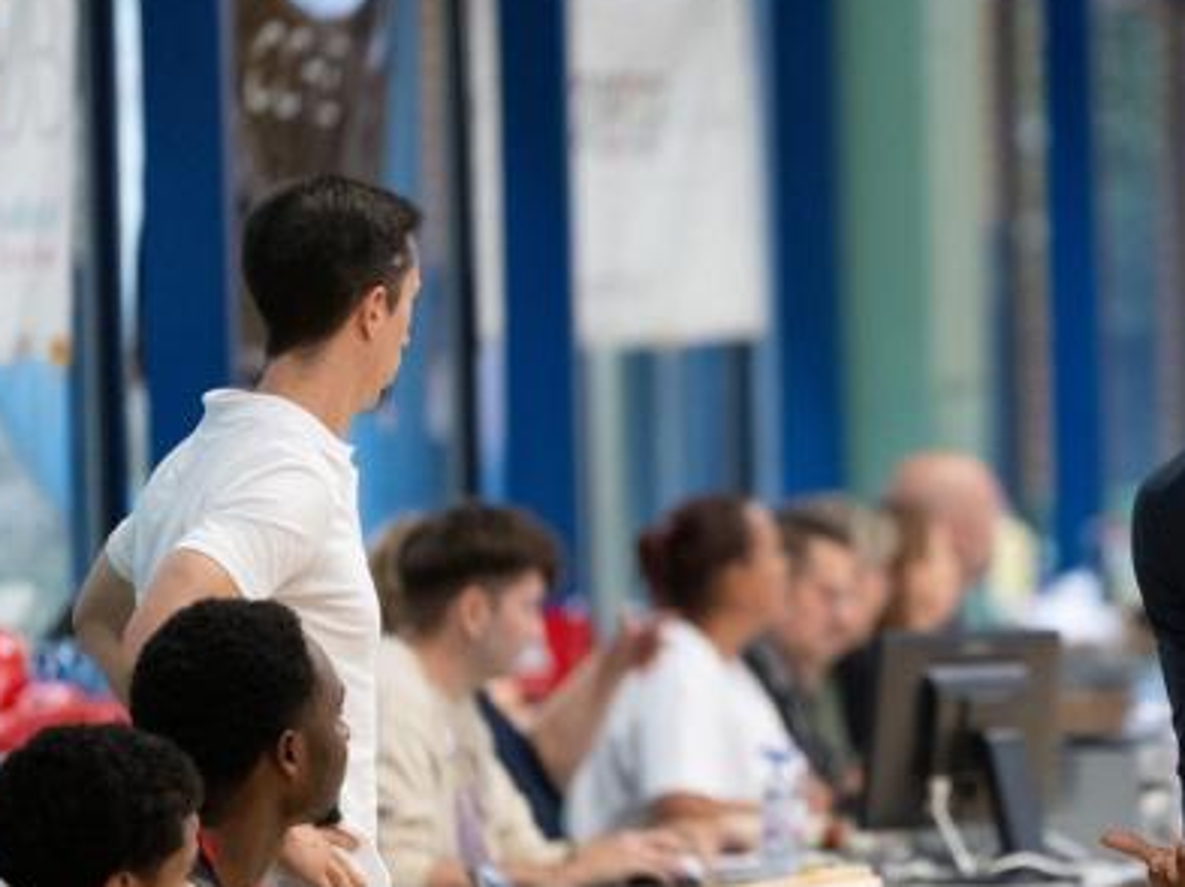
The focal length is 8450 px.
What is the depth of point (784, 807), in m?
13.242
